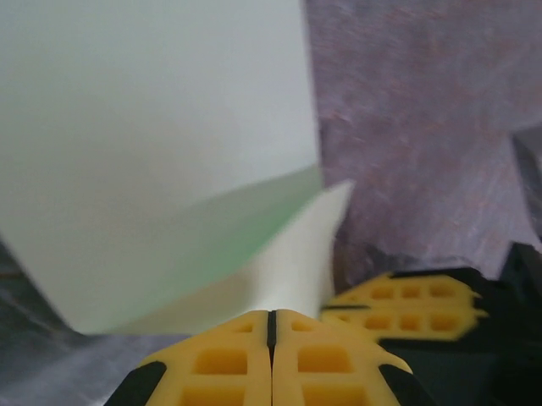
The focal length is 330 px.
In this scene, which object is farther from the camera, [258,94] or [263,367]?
[258,94]

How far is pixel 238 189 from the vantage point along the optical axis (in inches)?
4.28

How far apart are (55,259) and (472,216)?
276 millimetres

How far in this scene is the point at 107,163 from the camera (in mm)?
82

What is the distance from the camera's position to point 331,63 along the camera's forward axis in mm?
120

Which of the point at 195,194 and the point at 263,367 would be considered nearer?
the point at 263,367

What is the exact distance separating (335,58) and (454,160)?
0.131 m

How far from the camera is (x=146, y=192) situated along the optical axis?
9.0cm

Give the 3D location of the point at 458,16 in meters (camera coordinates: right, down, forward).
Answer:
(0.097, -0.095, 0.167)

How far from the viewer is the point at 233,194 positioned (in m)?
0.108

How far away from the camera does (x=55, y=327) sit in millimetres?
84

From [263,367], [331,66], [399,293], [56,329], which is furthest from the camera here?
[399,293]

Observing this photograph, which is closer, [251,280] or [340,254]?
[251,280]

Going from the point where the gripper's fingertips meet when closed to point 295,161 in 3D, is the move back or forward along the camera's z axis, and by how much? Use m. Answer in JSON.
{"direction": "forward", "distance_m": 0.028}

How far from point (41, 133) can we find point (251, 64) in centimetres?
5.9

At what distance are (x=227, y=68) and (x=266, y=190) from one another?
0.137ft

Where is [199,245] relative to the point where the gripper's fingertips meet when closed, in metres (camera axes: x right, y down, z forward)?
(-0.022, -0.022, 0.011)

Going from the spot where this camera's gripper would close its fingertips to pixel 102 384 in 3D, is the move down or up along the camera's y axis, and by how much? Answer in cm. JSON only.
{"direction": "down", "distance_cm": 1.8}

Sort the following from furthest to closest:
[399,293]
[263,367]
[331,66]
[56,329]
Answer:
[399,293] > [331,66] > [56,329] > [263,367]

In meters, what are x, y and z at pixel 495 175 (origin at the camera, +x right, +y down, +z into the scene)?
(0.185, -0.023, 0.267)

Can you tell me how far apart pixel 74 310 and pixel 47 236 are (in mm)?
22

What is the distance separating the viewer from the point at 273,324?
0.080 metres

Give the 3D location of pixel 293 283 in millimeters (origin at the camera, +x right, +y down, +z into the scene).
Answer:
(11, 33, 139)

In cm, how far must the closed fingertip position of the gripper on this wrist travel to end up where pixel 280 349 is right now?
2.6

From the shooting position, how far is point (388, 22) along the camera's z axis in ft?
0.439

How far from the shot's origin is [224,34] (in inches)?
3.61

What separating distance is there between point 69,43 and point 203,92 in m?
0.033
